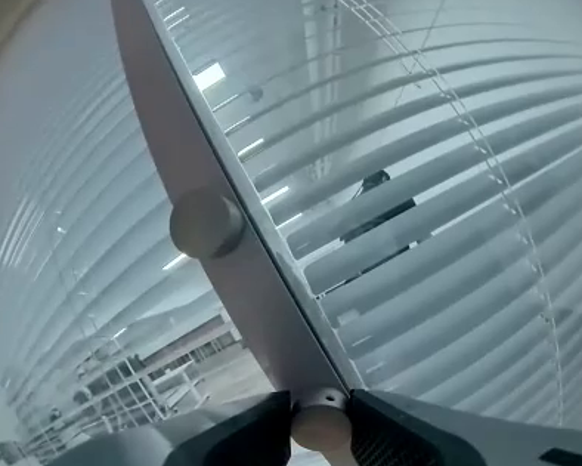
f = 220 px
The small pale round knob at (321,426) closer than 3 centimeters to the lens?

nope

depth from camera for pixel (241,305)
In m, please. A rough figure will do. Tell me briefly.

Pixel (241,305) lies at roughly 0.10 meters from the camera.

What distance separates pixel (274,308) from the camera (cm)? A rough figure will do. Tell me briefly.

Pixel (274,308) has a depth from the camera of 10 centimeters.

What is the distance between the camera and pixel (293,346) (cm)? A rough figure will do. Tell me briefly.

Pixel (293,346) is at a depth of 9 centimeters.

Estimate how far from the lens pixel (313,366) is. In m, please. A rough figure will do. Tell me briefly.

The distance between the lens and pixel (313,366) is 0.09 meters.

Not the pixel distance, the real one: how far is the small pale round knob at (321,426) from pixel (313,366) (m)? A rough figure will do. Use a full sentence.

In the real scene, the small pale round knob at (321,426) and pixel (313,366) are separated by 0.03 meters, point to point.

